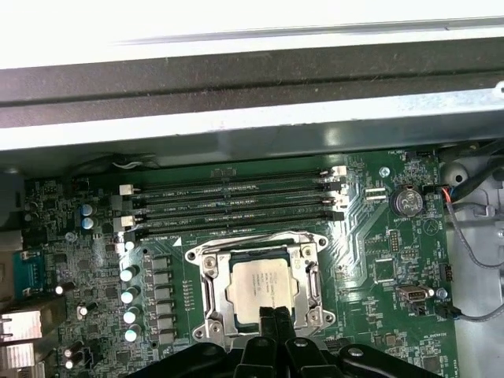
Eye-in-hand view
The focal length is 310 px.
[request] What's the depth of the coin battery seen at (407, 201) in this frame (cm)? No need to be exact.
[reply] about 23 centimeters
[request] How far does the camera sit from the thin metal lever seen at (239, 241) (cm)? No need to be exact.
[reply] about 22 centimeters
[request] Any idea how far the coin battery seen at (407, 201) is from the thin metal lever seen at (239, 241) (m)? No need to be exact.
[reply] about 0.13 meters
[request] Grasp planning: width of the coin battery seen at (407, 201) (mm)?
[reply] about 24 millimeters
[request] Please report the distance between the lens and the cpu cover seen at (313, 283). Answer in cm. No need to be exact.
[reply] about 22 centimeters
